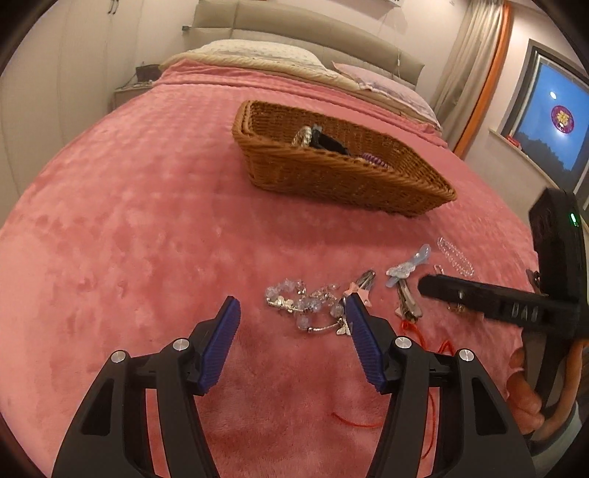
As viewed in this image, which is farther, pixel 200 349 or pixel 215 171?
pixel 215 171

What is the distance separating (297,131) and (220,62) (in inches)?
33.31

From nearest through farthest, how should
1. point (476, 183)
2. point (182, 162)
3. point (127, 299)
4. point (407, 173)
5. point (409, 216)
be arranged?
point (127, 299) → point (182, 162) → point (409, 216) → point (407, 173) → point (476, 183)

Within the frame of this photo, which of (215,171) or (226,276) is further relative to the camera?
(215,171)

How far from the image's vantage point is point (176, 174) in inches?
8.42

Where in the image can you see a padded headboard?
(295, 32)

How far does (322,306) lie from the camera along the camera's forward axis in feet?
0.502

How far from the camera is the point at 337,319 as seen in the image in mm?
148

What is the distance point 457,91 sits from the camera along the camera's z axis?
1391 millimetres

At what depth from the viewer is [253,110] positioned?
28.3 cm

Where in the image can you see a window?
[552,121]

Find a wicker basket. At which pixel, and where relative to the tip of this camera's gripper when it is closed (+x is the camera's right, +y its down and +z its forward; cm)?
(368, 177), offset (6.9, -9.7, 6.8)

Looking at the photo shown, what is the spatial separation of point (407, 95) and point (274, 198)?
146.7 cm

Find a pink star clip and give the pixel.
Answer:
(356, 289)

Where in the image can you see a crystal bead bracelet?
(303,305)

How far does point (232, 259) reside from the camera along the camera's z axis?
160 mm

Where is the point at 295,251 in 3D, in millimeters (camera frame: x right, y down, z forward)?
(0, 7, 182)

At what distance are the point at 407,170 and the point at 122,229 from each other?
1.286 ft

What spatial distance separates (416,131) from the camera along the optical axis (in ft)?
3.430

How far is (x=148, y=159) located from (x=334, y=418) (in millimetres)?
313

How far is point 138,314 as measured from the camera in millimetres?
110

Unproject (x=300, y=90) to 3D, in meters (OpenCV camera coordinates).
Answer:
(0.024, -0.672, 0.833)
